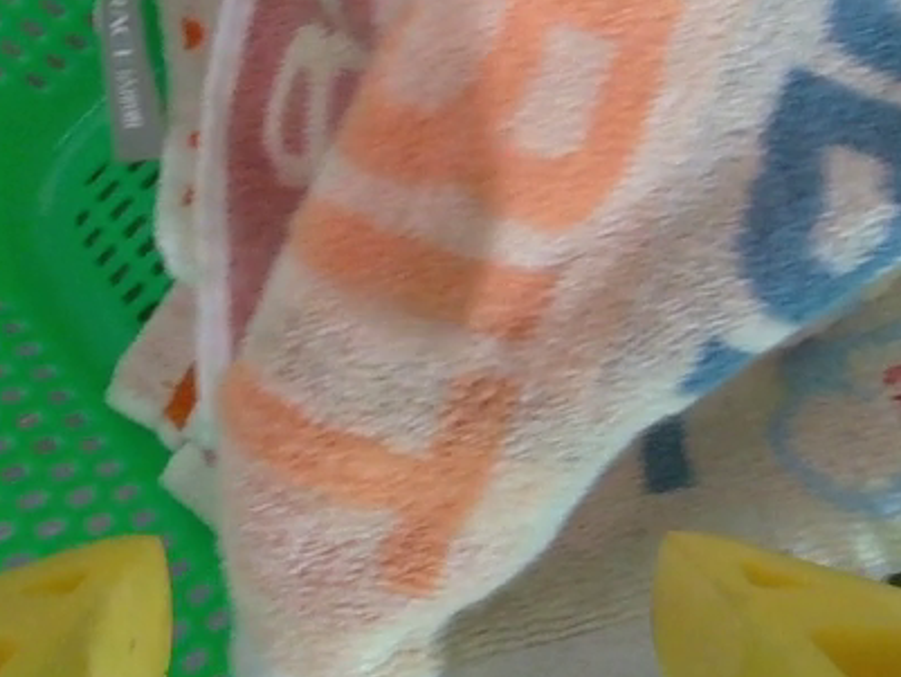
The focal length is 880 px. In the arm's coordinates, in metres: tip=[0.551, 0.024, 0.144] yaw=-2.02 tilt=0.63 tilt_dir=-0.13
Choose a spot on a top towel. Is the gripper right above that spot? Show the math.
Top towel: pixel (533, 230)
Going straight down, the gripper lands at: (448, 534)
Error right in the image ≈ 0.013 m
Error up in the image ≈ 0.038 m
Image right, in the arm's axes = (cos(yaw), sin(yaw)) = (cos(-2.02), sin(-2.02)) = (-0.434, -0.901)
Image up, in the arm's axes = (-sin(yaw), cos(yaw)) = (0.901, -0.434)
Move = error right × image right + error up × image up = 0.013 × (-0.434, -0.901) + 0.038 × (0.901, -0.434) = (0.029, -0.028) m
Goal = tip + move = (0.551, 0.024) + (0.029, -0.028) = (0.580, -0.004) m
Length of the move = √(0.029² + (-0.028)²) = 0.040 m
Lined up (within 0.02 m)? 0.040 ≥ 0.02, so no
